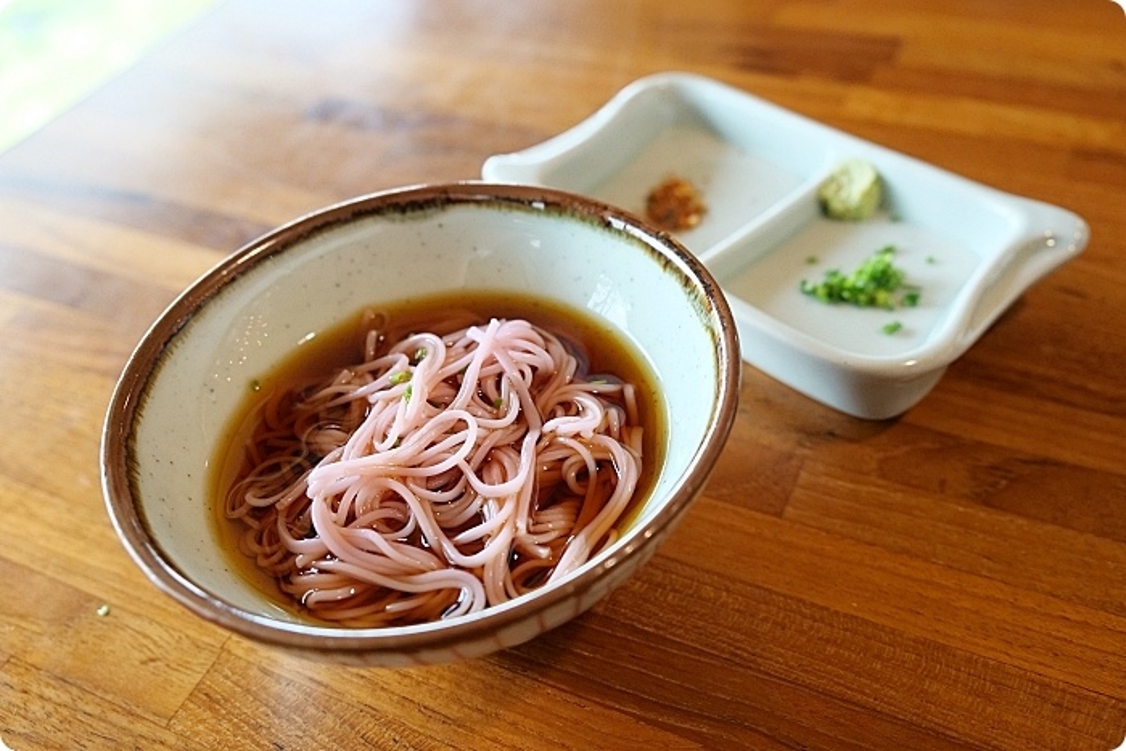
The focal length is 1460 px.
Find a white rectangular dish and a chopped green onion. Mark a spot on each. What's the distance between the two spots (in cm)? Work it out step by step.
White rectangular dish: pixel (801, 242), depth ≈ 45.9 cm
Chopped green onion: pixel (866, 285), depth ≈ 42.7 cm
Difference in the image plane ≈ 2.1 cm
Depth difference = 45.9 − 42.7 = 3.2 cm
Distance = √(difference in the image plane² + depth difference²) = √(2.1² + 3.2²) = 3.8 cm
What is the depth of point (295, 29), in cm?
61.1
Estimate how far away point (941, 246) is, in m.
0.45
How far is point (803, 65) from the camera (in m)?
0.55
